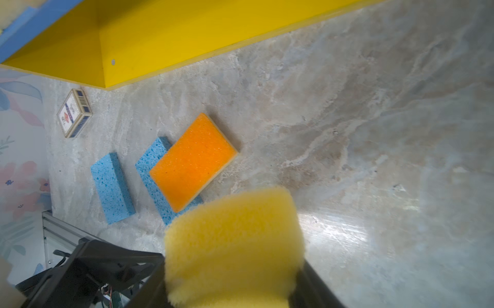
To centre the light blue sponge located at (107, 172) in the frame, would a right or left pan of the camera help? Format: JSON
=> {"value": "left"}
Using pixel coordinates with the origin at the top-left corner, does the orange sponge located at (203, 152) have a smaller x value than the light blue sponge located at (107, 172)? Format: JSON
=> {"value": "no"}
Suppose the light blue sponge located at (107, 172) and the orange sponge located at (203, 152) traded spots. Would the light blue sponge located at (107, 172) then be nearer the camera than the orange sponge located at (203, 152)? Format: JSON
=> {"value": "yes"}
